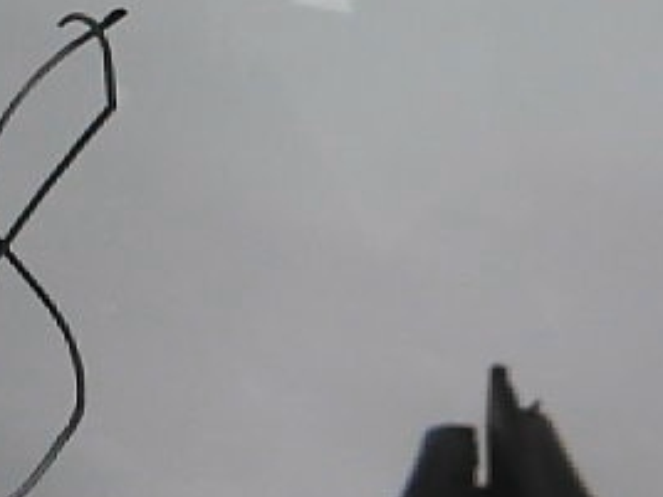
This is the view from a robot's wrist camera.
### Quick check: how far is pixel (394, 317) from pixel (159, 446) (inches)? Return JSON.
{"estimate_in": 3.9}

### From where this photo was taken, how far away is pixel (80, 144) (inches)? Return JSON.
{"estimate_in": 17.4}

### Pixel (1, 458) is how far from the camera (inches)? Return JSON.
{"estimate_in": 18.3}

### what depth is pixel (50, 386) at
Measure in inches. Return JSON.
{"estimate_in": 17.8}

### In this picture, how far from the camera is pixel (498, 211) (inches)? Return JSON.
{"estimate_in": 14.6}

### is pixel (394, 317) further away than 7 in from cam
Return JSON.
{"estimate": true}

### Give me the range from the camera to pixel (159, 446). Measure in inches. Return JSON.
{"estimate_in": 17.0}

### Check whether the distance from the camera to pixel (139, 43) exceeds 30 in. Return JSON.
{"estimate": false}

